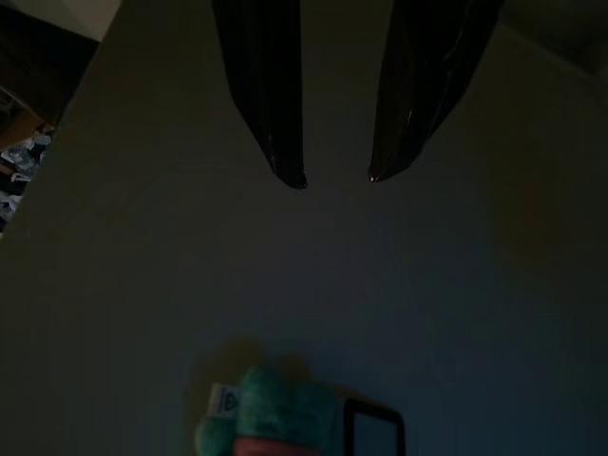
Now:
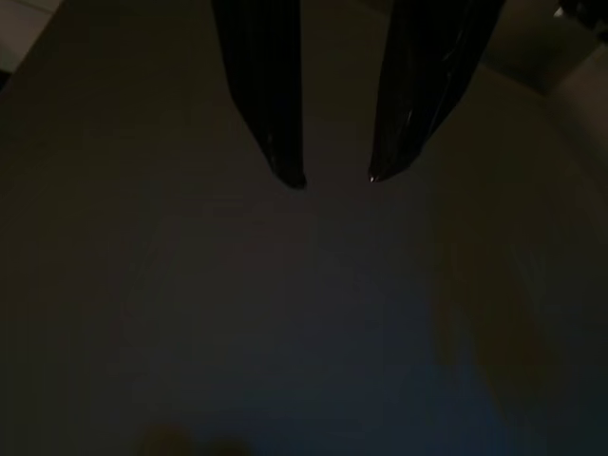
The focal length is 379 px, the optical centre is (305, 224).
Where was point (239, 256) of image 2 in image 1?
[303, 207]
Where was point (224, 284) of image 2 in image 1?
[291, 230]
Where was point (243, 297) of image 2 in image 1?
[306, 243]
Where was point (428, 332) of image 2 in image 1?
[464, 291]
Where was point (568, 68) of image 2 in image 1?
out of view
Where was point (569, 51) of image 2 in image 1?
out of view
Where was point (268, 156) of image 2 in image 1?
on the gripper
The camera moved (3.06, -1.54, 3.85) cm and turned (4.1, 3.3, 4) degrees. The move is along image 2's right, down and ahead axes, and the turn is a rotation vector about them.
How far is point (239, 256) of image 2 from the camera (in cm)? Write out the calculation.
Match in image 1: (303, 207)
Lens distortion: small
With the camera's turn undone = (303, 207) rotated by (-4.1, -3.3, -4) degrees = (281, 235)
Shift in x = 281 − 239 = 42 px
Pixels from centre = 281 − 305 = -24 px
Depth = (focal length × move right − pixels from centre × move ahead) / shift = (379 × 3.06 − (-24) × 3.85) / 42 = (1159.74 − (-92.4)) / 42 = 1252.14 / 42 = 29.8 cm
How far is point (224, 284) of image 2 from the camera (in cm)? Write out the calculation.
Match in image 1: (291, 230)
Lens distortion: small
With the camera's turn undone = (291, 230) rotated by (-4.1, -3.3, -4) degrees = (270, 259)
Shift in x = 270 − 224 = 46 px
Pixels from centre = 270 − 305 = -35 px
Depth = (focal length × move right − pixels from centre × move ahead) / shift = (379 × 3.06 − (-35) × 3.85) / 46 = (1159.74 − (-134.75)) / 46 = 1294.49 / 46 = 28.1 cm
